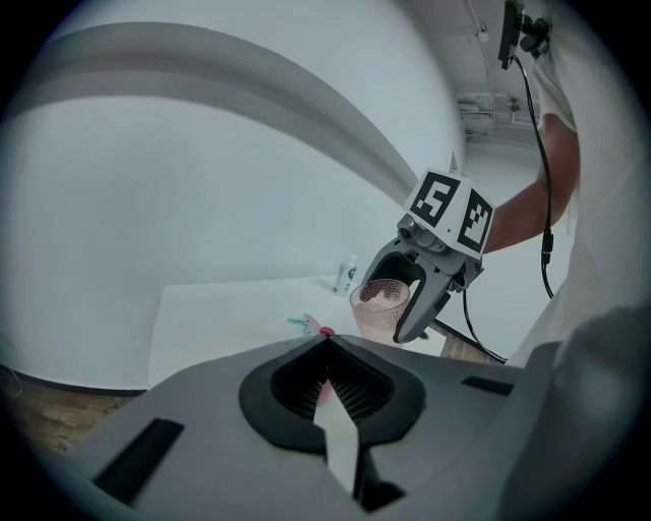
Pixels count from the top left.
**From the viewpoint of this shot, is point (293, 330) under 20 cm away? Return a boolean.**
False

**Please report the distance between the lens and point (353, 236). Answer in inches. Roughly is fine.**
35 in

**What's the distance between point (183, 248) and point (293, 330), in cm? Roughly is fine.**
44 cm

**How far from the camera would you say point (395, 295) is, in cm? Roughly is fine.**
20 cm

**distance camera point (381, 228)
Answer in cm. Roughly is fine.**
104 cm

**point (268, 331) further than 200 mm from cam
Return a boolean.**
True

